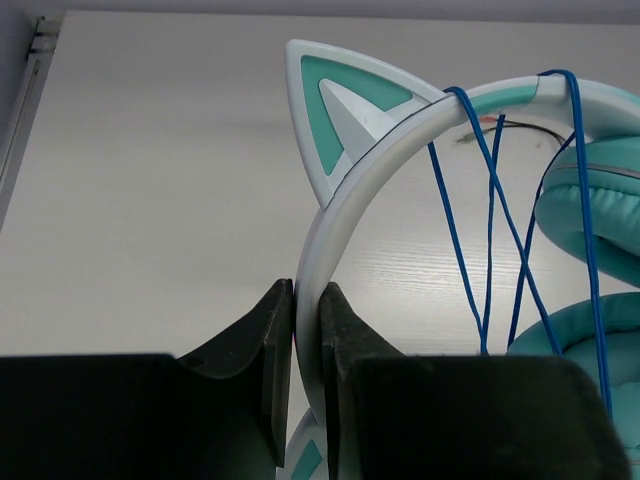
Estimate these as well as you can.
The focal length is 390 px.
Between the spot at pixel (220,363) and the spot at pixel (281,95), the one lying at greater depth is the spot at pixel (281,95).
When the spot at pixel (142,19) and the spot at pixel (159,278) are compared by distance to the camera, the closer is the spot at pixel (159,278).
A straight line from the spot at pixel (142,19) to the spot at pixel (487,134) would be 49.7 centimeters long.
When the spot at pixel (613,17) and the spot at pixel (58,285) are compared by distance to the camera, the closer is the spot at pixel (58,285).
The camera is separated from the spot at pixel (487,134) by 48.3 centimeters.
